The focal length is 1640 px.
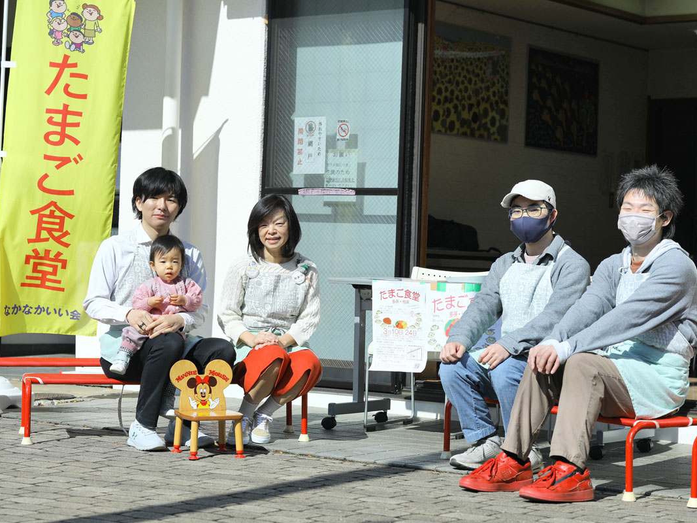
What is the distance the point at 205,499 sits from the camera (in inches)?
243

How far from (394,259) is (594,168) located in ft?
24.9

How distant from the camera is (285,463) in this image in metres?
7.48

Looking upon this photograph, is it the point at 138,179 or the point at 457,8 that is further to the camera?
the point at 457,8

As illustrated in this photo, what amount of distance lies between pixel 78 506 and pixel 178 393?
15.7 feet

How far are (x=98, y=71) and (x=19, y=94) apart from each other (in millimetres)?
496

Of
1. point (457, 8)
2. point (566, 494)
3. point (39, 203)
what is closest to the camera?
point (566, 494)

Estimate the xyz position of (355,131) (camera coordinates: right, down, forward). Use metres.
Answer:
(0.05, -0.85, 10.75)

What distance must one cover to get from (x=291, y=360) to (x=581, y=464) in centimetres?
224

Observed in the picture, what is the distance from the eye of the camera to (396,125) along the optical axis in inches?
414

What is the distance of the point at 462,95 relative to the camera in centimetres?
1560

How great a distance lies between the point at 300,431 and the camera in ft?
29.1

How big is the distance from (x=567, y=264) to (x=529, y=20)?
9.38 m

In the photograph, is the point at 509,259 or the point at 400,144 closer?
the point at 509,259

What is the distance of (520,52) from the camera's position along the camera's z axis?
53.1ft

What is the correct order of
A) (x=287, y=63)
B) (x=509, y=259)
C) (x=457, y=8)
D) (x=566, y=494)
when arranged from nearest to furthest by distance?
(x=566, y=494) → (x=509, y=259) → (x=287, y=63) → (x=457, y=8)

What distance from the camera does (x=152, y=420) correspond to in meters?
7.81

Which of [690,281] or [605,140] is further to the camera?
[605,140]

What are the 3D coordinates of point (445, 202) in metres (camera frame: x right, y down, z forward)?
(0.92, -0.56, 15.67)

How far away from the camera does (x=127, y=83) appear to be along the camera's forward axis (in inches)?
470

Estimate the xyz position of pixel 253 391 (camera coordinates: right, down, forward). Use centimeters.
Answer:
(-46, 63, 797)

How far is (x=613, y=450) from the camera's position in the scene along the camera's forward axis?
860cm

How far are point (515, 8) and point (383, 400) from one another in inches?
268
